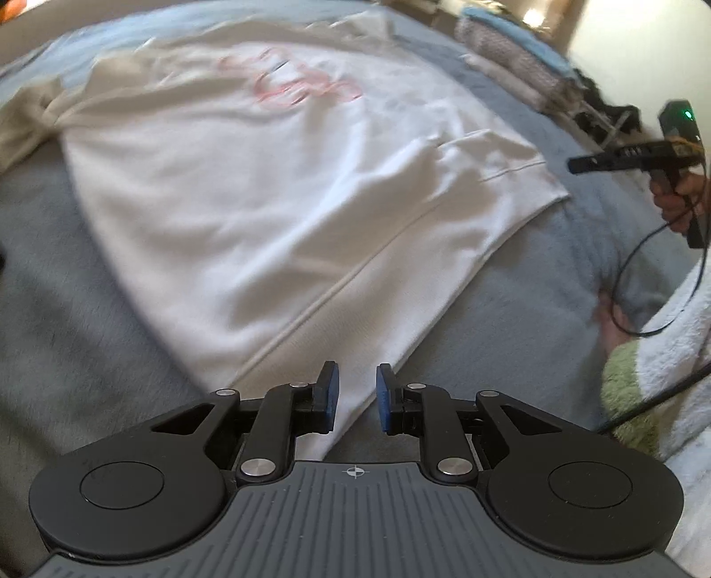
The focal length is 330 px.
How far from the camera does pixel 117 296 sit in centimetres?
15.9

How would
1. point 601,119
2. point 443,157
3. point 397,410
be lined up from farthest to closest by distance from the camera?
point 601,119 → point 443,157 → point 397,410

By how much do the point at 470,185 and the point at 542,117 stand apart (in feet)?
1.477

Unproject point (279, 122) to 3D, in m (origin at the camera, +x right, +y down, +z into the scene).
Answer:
(-0.072, -0.155, 0.272)

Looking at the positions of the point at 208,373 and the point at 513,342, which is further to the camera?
the point at 513,342

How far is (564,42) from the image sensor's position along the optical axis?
1.105m

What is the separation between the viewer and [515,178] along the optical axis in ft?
1.100

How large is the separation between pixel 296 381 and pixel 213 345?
0.047 meters

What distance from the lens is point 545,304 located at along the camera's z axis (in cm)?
26.5

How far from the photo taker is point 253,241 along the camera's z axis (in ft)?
0.657

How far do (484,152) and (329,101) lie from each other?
0.185 metres

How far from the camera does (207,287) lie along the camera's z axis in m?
0.175

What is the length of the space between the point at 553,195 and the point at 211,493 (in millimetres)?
428

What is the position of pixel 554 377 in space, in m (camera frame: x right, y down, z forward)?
(0.159, 0.069, 0.229)

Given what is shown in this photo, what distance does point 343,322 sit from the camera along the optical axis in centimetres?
18.7

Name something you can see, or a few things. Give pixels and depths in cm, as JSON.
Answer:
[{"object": "sweatshirt", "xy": [276, 187], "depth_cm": 23.0}]

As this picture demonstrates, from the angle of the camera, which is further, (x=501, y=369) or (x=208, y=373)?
(x=501, y=369)

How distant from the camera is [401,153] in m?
0.281
